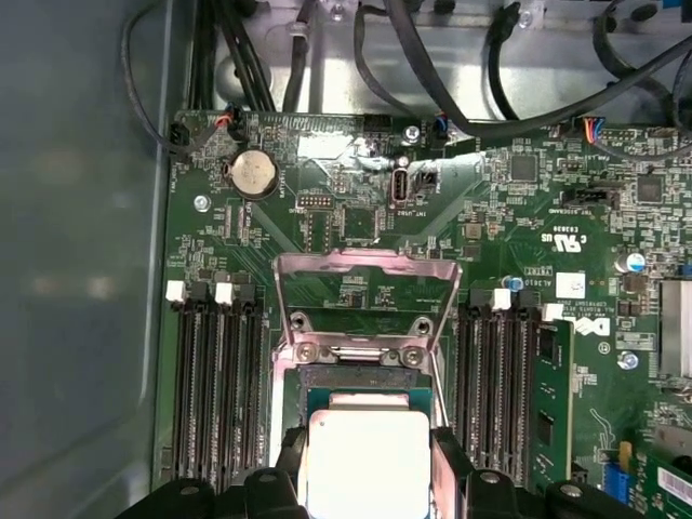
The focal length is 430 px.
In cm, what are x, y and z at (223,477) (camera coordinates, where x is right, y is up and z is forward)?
(-5.4, -9.4, 18.8)

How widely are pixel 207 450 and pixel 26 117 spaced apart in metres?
0.146

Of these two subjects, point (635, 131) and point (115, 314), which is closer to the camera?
point (115, 314)

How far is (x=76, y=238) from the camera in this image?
134mm

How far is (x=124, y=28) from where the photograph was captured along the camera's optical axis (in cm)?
15.6

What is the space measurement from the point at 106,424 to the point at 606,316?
0.699 ft

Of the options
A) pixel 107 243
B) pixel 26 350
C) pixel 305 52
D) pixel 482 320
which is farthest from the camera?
pixel 305 52

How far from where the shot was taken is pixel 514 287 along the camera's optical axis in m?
0.186

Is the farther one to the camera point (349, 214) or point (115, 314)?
point (349, 214)

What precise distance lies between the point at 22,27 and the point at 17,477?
0.386 feet

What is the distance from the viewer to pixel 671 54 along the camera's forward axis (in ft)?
0.579

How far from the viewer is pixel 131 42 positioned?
16.2 cm

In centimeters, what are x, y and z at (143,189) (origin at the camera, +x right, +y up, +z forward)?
(-8.4, 3.2, 17.8)

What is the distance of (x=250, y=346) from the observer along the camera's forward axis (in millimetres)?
191

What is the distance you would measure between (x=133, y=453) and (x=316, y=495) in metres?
0.085

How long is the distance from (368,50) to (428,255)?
0.107 meters

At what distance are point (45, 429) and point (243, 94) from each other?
16.5 cm

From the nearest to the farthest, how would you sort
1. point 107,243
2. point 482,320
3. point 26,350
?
point 26,350, point 107,243, point 482,320

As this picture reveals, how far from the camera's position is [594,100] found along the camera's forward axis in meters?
0.183

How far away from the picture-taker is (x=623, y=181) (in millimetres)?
194

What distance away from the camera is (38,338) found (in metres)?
0.120

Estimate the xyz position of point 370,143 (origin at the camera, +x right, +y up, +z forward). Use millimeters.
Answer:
(12, 56, 197)
